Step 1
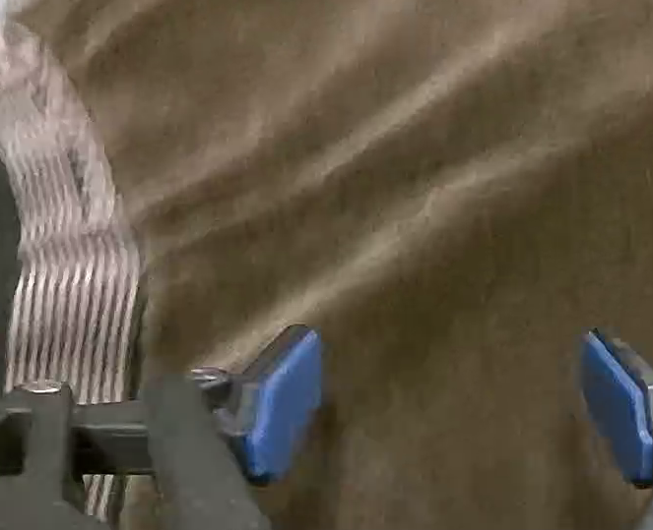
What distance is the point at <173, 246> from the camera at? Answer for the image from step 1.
about 241 mm

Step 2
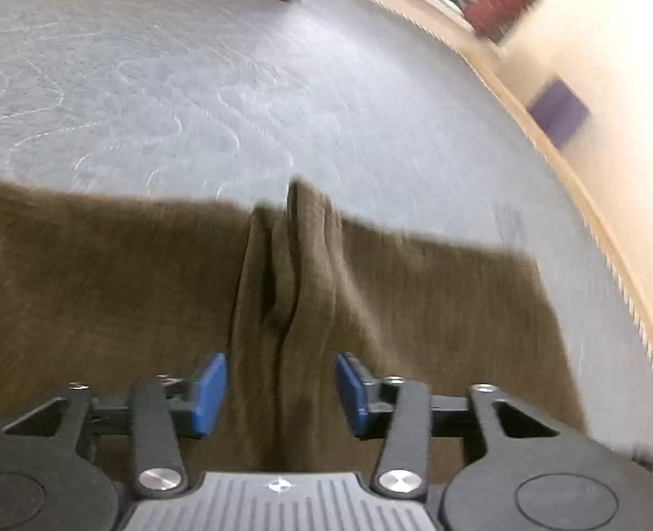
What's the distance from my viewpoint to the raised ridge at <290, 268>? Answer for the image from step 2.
about 204 mm

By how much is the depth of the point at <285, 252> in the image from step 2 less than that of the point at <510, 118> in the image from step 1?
32 mm

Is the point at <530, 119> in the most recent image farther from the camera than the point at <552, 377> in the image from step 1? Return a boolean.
true

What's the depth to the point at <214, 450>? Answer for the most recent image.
about 156 mm

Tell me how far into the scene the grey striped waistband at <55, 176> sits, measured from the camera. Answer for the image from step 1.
about 260 mm

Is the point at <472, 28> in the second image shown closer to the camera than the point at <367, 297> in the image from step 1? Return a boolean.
false

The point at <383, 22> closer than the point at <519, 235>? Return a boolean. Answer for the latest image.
false

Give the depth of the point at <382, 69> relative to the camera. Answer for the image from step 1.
about 280 mm

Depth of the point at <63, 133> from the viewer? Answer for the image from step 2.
about 263 mm

